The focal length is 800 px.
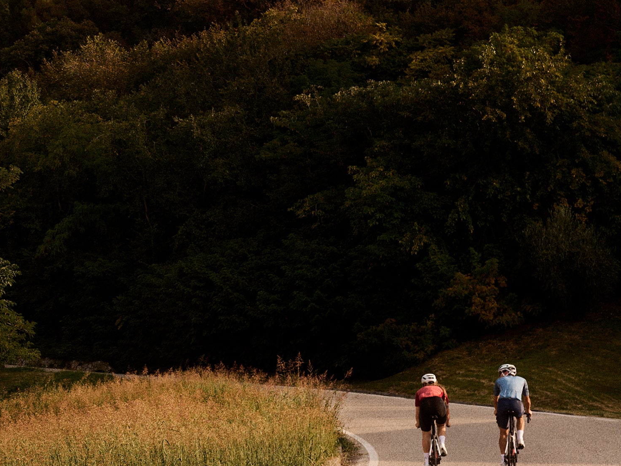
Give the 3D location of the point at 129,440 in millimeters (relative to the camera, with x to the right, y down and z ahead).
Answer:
(-2623, 2998, 11583)

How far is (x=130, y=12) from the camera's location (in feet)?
252

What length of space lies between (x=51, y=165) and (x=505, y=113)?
30.3 metres

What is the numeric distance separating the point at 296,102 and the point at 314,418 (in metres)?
32.0

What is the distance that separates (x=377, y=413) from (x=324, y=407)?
167 inches

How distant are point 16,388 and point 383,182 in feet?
53.0

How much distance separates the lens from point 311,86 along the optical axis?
42.1 meters

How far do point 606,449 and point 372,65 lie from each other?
3262 centimetres

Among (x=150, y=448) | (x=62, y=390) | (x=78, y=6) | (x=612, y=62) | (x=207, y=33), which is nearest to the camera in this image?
(x=150, y=448)

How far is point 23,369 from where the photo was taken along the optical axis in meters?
36.7

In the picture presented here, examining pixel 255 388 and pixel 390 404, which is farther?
pixel 390 404

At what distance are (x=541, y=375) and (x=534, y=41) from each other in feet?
47.3

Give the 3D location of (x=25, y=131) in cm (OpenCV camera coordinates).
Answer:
(-1873, -666, 5229)

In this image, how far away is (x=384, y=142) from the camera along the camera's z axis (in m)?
34.6

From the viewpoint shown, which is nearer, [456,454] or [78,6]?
[456,454]

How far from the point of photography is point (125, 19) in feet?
249

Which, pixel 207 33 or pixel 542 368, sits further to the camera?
pixel 207 33

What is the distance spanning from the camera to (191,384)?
19.3 m

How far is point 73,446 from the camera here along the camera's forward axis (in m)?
11.9

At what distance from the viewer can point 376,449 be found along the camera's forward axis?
13805mm

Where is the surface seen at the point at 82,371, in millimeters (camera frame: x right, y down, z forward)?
(-9926, 6024, 34742)

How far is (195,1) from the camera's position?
64.9 meters

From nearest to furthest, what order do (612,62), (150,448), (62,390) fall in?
(150,448) → (62,390) → (612,62)
